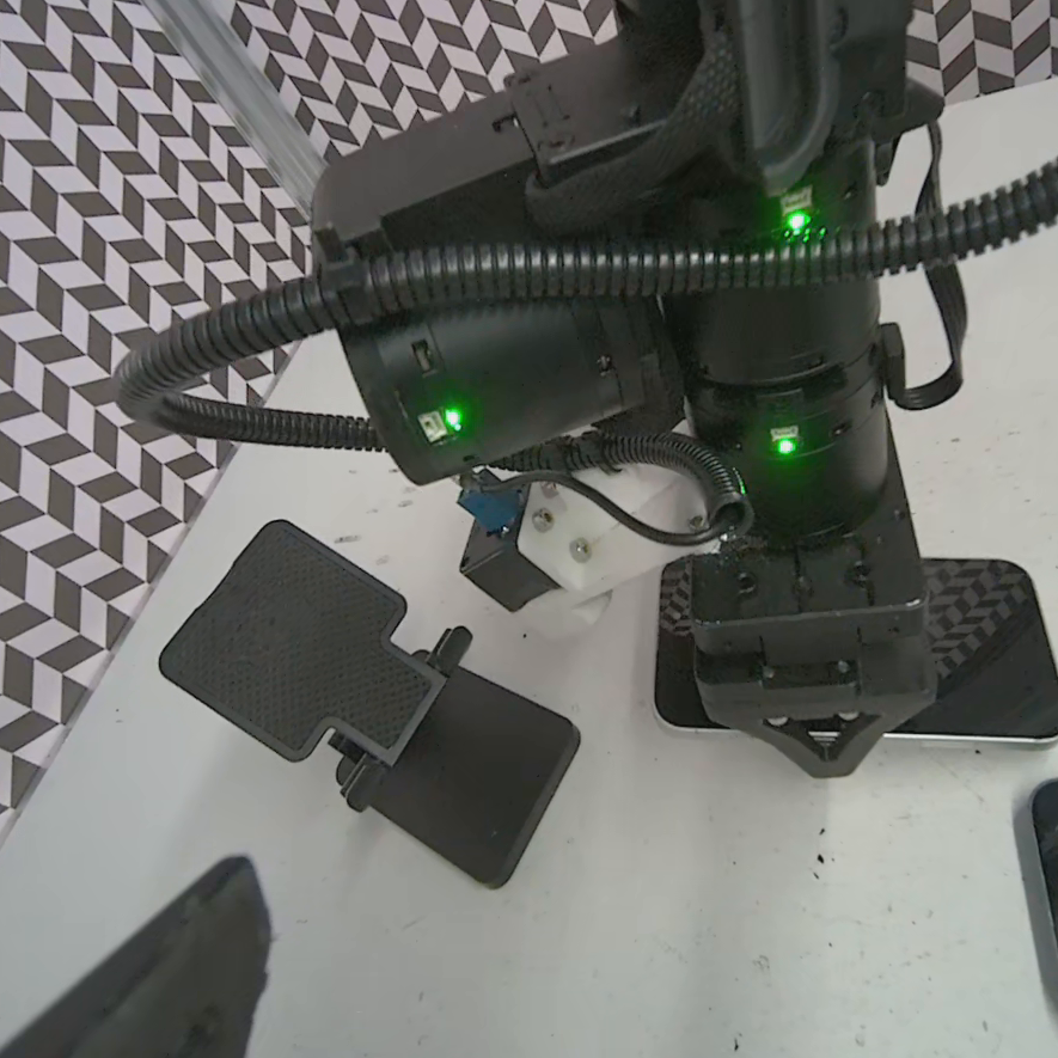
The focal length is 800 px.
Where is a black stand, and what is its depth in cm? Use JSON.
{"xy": [453, 754], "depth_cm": 36.3}
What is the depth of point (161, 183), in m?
0.617
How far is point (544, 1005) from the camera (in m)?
0.294
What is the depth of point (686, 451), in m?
0.211
